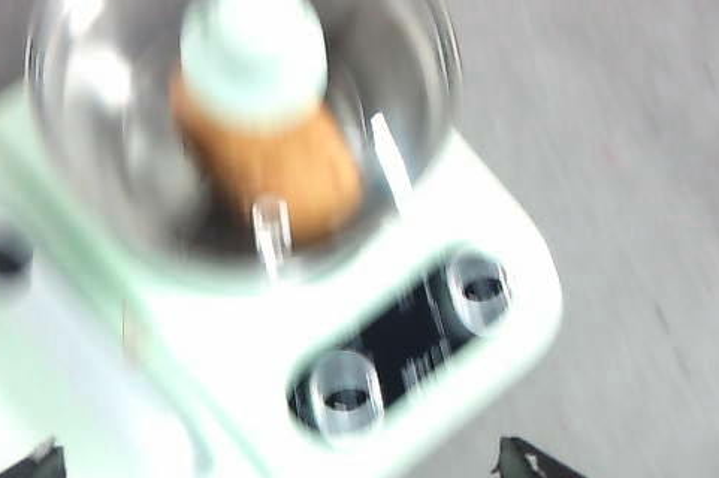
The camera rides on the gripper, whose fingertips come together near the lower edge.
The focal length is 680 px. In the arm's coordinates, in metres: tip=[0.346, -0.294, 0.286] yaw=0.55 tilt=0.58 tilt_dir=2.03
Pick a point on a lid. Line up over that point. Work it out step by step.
Lid: pixel (244, 97)
Going straight down, the gripper lands at: (261, 457)
Gap right in the image: about -0.009 m
Gap up in the image: about 0.115 m
Image right, in the arm's axes = (cos(yaw), sin(yaw)) = (cos(0.55), sin(0.55)) = (0.853, 0.523)
Image up, in the arm's axes = (-sin(yaw), cos(yaw)) = (-0.523, 0.853)
Move = gap right * image right + gap up * image up = -0.009 * (0.853, 0.523) + 0.115 * (-0.523, 0.853) = (-0.068, 0.093) m
Goal = tip + move = (0.346, -0.294) + (-0.068, 0.093) = (0.278, -0.201) m
Length of the move = sqrt((-0.068)^2 + 0.093^2) = 0.115 m
Already lined up (within 0.02 m)? 0.115 >= 0.02, so no
